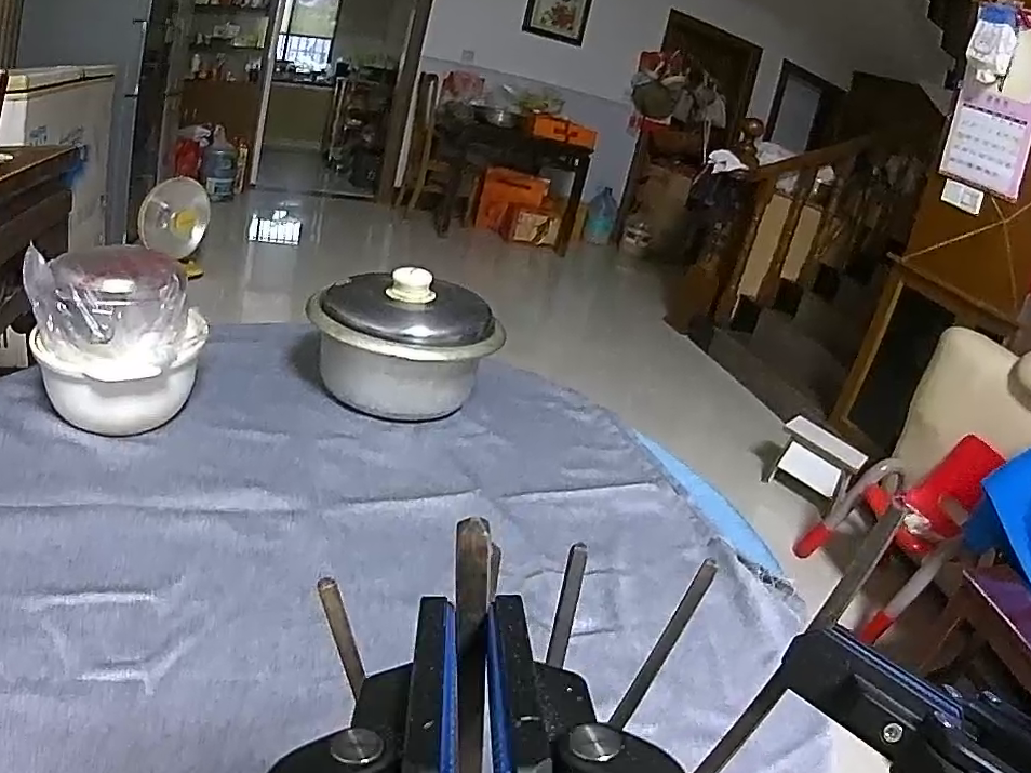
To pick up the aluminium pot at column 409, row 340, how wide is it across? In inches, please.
8.1 inches
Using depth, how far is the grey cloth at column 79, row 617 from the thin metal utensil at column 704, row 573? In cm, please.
39.9 centimetres
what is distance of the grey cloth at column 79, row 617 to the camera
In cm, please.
39.7 centimetres
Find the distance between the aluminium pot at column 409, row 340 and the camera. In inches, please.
26.3 inches
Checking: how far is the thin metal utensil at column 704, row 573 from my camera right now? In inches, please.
8.7 inches
